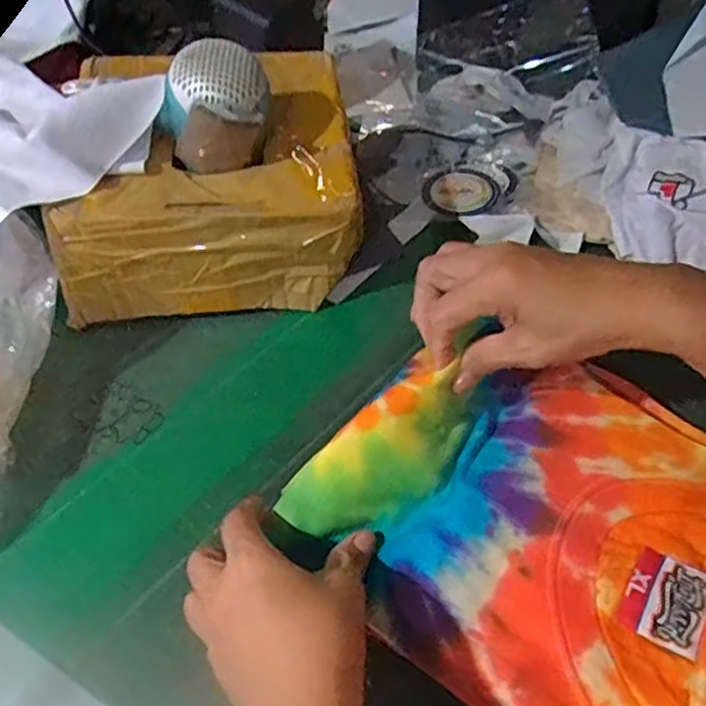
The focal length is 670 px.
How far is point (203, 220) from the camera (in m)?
0.497
